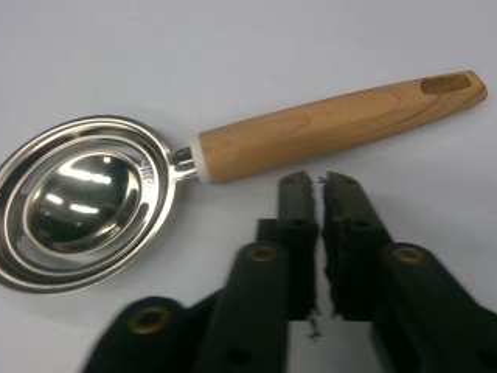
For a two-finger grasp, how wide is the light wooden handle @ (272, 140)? 2.0 centimeters.
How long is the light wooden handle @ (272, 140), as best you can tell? 12.4 centimeters.
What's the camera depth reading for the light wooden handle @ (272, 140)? 12.7 centimeters.
